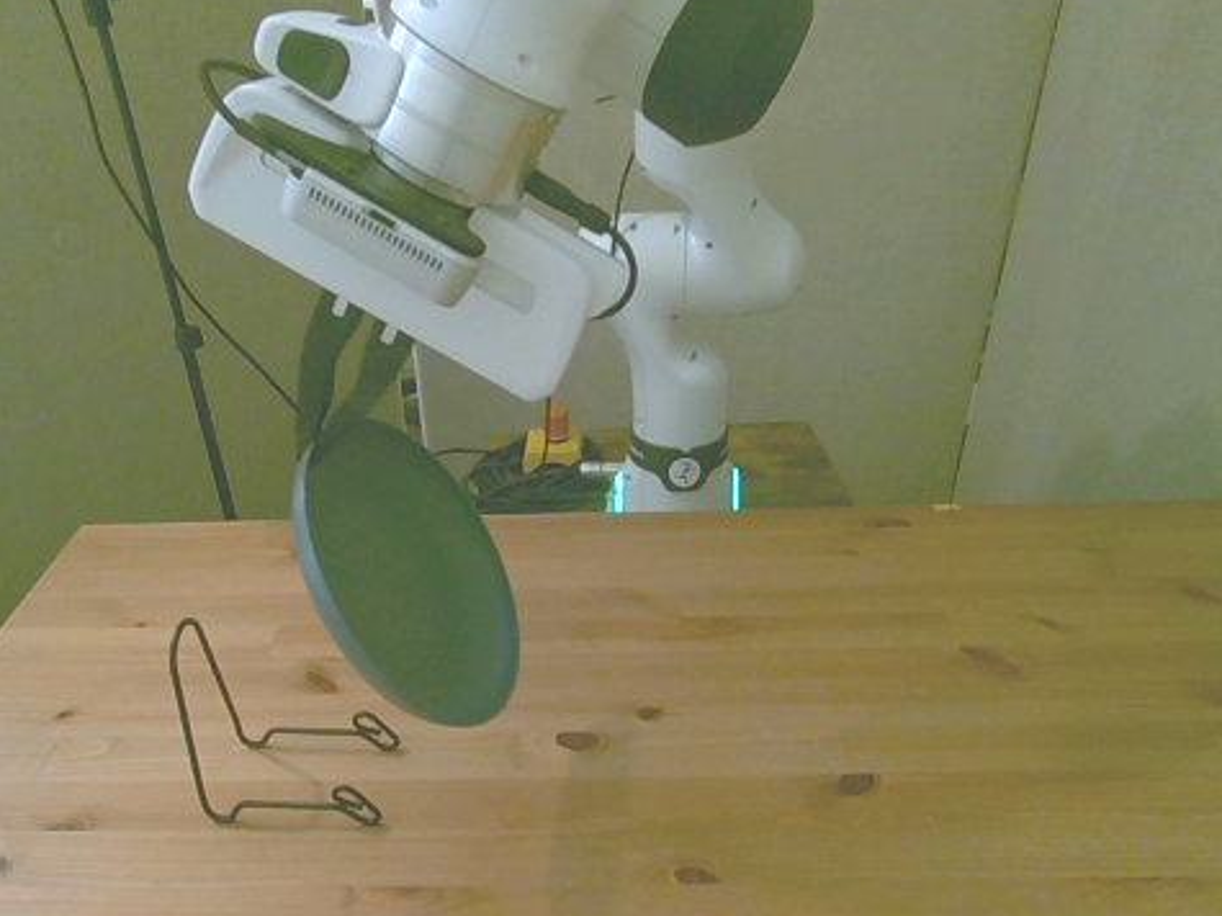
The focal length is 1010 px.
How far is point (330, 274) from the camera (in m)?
0.49
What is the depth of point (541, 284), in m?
0.48
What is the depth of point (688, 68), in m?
0.47
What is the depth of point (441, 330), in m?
0.50
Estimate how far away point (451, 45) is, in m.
0.41
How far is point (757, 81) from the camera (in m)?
0.47
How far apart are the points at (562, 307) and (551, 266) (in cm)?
2.0
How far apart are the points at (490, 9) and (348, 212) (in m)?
0.11
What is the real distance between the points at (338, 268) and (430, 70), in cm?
10.8
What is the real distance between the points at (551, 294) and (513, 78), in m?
0.10
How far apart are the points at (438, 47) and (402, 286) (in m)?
0.11
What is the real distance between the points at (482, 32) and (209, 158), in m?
0.15
